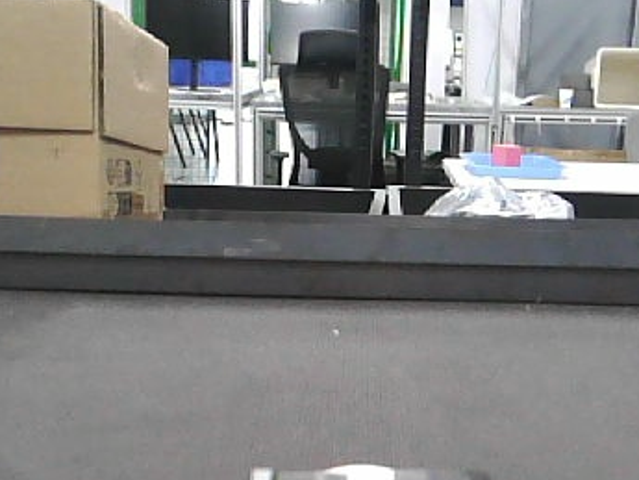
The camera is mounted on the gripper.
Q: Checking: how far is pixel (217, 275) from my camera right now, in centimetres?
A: 101.3 centimetres
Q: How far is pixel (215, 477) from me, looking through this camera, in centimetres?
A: 58.2 centimetres
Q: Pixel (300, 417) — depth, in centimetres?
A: 67.6 centimetres
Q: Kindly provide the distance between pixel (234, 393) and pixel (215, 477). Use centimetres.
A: 14.7 centimetres
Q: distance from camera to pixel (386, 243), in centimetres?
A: 100.1 centimetres
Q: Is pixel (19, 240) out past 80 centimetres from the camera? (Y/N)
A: Y
